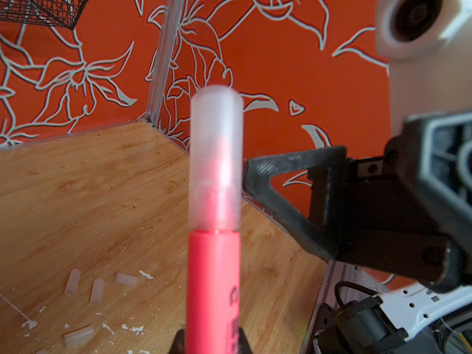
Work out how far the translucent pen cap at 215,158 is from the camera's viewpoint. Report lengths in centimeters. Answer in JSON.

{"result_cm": 6.2}

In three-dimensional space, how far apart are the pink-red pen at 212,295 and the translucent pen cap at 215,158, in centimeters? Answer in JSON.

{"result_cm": 3.3}

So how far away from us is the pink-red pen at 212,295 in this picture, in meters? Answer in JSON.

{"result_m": 0.061}

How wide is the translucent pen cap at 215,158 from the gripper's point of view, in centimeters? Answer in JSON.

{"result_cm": 1.4}

